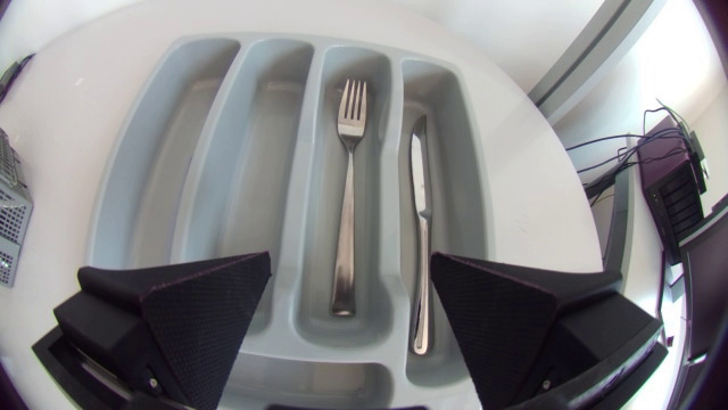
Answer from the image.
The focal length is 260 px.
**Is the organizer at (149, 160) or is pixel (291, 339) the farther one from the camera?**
the organizer at (149, 160)

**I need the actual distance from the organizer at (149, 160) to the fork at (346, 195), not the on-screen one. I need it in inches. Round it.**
7 in

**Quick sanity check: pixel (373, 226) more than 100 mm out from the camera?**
yes

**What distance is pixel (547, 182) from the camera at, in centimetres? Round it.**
26 cm

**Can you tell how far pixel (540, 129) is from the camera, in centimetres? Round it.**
30 cm

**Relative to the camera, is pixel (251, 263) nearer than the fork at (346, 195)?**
yes

